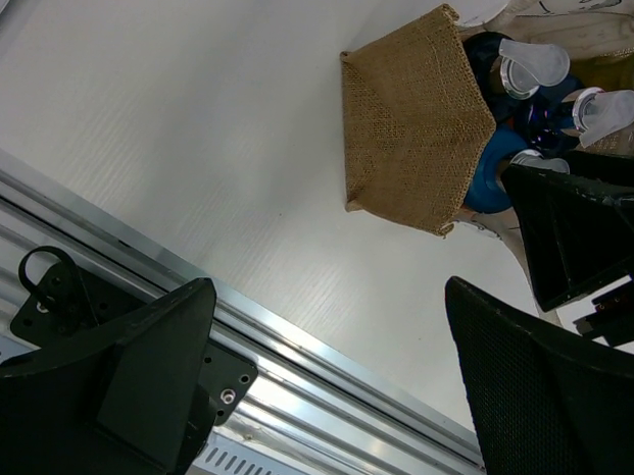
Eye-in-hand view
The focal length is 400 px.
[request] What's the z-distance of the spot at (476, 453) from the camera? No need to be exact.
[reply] It's 482 millimeters away.
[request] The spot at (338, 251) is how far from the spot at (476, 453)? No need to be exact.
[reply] About 323 millimeters apart.
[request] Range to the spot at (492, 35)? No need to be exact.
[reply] Its depth is about 228 millimeters.
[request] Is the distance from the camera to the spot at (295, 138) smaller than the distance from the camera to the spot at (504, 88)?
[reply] nope
